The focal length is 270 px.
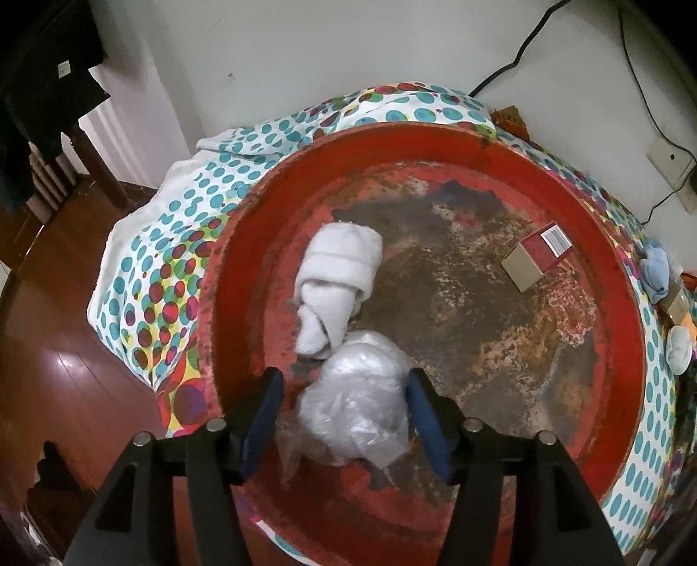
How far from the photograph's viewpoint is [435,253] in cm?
17.4

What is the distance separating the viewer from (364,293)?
0.120m

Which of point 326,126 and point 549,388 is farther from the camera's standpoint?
point 326,126

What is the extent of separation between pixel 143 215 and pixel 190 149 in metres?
0.398

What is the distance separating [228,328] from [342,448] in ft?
0.257

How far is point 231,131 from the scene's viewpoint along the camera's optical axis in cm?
46.8

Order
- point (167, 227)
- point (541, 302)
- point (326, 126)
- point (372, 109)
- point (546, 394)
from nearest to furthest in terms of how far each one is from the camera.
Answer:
point (546, 394), point (541, 302), point (372, 109), point (326, 126), point (167, 227)

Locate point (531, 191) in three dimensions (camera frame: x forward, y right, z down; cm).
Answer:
(19.6, 18.1, -10.5)

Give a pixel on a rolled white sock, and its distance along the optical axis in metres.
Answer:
[336,279], 0.114 metres

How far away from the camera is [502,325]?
0.506ft

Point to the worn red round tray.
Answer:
(619,331)

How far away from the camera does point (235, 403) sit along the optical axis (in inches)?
4.25

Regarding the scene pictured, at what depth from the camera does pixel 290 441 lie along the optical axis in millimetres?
105

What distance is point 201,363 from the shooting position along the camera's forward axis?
10.4 centimetres

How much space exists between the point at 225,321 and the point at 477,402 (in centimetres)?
14.5

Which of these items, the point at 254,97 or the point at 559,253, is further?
the point at 254,97

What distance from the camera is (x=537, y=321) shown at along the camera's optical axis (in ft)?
0.511

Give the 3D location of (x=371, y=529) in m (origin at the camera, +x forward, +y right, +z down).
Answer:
(0.102, 0.015, 0.120)

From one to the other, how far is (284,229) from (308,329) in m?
0.087

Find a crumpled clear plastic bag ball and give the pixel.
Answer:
(355, 405)
